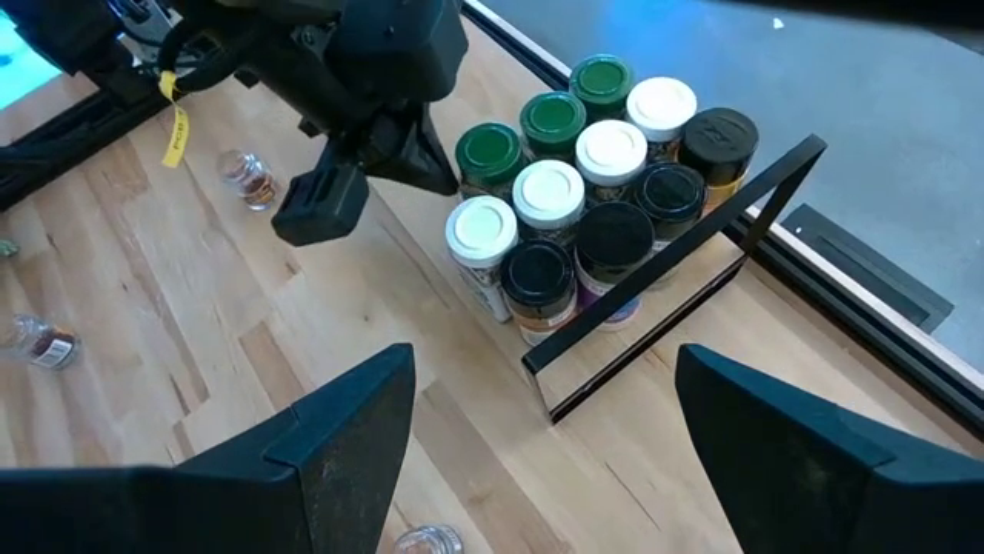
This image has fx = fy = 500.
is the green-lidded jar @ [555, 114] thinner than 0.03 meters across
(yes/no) No
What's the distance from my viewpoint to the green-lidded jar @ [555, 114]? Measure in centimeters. 33.3 centimeters
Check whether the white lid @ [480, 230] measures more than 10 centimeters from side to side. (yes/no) No
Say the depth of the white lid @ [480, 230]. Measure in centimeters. 30.5 centimeters
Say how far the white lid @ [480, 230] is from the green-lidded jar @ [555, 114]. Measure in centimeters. 9.8 centimeters
